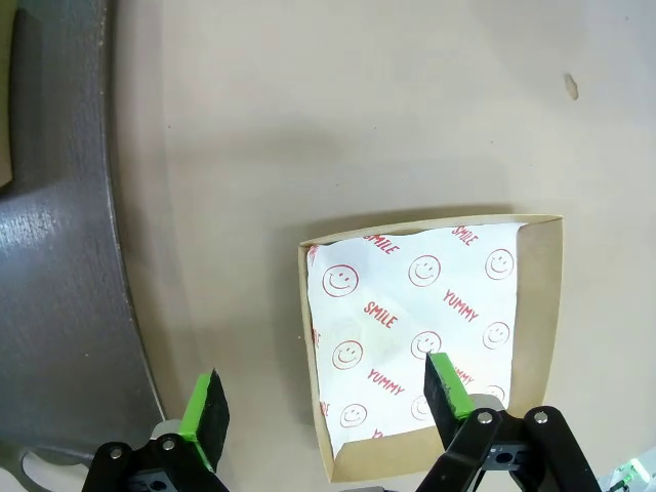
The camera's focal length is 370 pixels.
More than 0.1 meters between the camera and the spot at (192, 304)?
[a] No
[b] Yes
b
